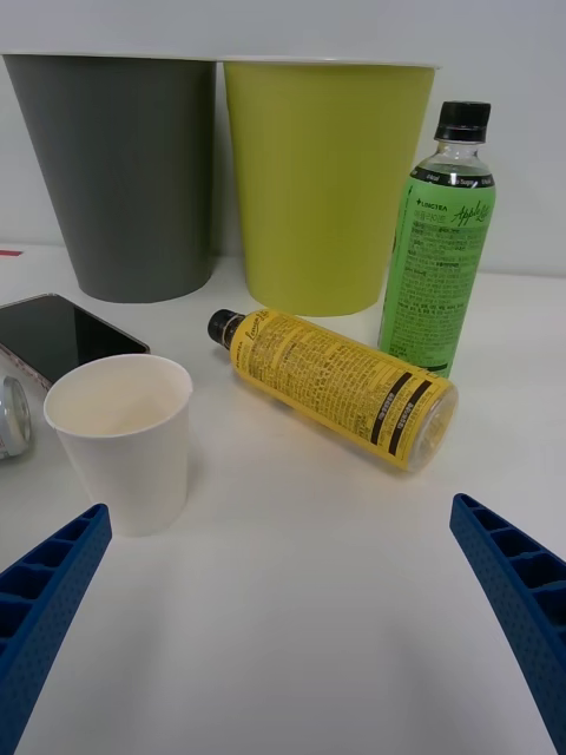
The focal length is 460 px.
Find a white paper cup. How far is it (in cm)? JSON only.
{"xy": [125, 454], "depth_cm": 21.5}
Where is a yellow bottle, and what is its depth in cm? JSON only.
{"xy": [336, 385], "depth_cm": 29.6}
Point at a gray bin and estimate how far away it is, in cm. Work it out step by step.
Pixel: (125, 178)
Edge pixels: (109, 57), (109, 301)
Apparent span = 301 − 57 = 244 px
Real span ≈ 23.1 cm
Distance = focal length × real span / apparent span = 460 × 23.1 / 244 = 43.5 cm
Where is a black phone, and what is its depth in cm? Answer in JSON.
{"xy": [59, 336], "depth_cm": 37.7}
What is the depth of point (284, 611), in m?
0.228
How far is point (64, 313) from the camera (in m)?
0.413
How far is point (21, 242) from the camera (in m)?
0.658
